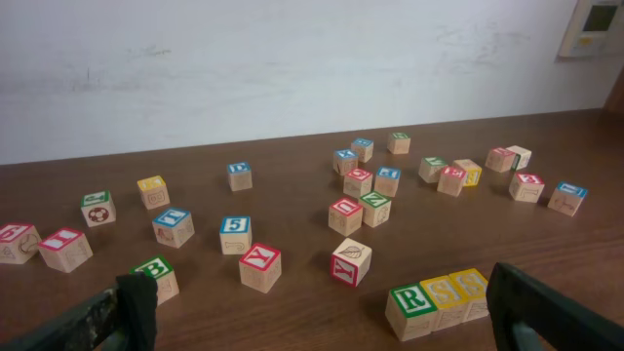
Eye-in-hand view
Operator: sideways and vertical correction to aim the gripper at the green-lettered cube @ x=410, y=307? I need it in mm. A rough figure will do.
Robot: Right by 82 millimetres and down by 140 millimetres
Operator: Give the along-axis distance from the fingertip plane to the green-lettered cube @ x=410, y=307. I need it in mm. A rough figure will do.
Robot: 115 millimetres
Operator: How far off are the gripper fingertips from the blue-lettered cube @ x=174, y=229? I need it in mm. A rough figure will do.
Robot: 293 millimetres
Operator: If I wanted my jaws lined up with the yellow-faced cube @ x=469, y=281, how far would I slide sideways? I need it in mm. A rough figure will do.
Robot: Right by 143 millimetres
Operator: Would a 80 millimetres advance of the TCP along its approach vector fall short of the yellow-faced cube @ x=469, y=281?
Robot: Yep
